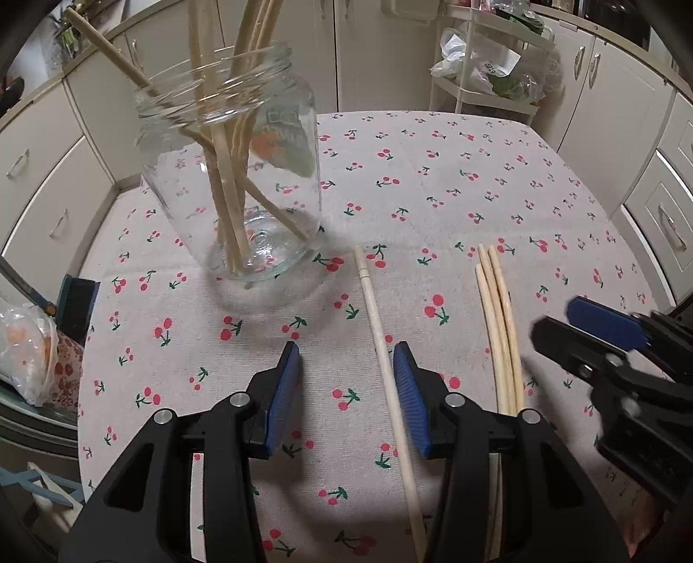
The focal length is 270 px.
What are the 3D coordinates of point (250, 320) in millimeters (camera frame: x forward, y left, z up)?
(137, 51, -21)

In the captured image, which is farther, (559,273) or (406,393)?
(559,273)

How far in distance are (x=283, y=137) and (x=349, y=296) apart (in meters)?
0.087

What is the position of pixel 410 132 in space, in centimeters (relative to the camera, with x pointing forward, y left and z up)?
(23.8, -6.8, 15.3)

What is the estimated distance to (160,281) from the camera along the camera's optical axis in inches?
5.86

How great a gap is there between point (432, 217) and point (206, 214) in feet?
0.467

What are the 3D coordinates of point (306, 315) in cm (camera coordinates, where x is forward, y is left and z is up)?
(13.9, 2.0, -1.8)

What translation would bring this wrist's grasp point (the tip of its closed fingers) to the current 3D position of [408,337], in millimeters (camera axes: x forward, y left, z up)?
(1, -33, 7)

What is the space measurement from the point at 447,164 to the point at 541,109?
927 millimetres

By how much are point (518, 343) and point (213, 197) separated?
0.170 metres

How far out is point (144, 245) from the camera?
0.166 metres

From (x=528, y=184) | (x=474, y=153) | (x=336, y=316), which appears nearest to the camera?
(x=336, y=316)

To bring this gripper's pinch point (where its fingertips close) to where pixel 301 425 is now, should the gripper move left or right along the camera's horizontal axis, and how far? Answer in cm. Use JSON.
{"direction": "left", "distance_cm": 2.0}

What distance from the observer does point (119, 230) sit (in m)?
0.178

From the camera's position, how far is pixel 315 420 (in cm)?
11.0

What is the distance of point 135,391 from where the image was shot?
0.110 meters

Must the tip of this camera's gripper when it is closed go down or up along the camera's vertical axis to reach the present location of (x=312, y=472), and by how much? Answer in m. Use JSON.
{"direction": "down", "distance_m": 0.050}

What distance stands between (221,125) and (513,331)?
17.0 centimetres

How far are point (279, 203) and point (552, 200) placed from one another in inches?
9.61

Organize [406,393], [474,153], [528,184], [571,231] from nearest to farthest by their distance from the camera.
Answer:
[406,393] < [571,231] < [528,184] < [474,153]

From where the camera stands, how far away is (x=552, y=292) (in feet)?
0.463

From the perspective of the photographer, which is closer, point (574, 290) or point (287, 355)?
point (287, 355)

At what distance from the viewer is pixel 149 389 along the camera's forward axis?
112 mm

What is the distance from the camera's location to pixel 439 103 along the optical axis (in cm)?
76.7

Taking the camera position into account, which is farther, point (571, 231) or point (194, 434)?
point (571, 231)

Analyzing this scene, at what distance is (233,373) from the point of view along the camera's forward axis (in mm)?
121

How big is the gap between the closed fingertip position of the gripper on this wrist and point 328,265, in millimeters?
52
